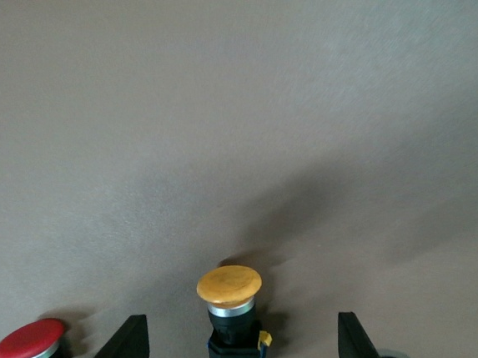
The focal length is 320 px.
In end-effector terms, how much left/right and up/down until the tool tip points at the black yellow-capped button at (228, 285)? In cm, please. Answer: Approximately 1.0 centimeters left and 0.6 centimeters up.
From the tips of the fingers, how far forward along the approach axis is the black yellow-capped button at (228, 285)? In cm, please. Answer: I'd say 2.9 centimeters.
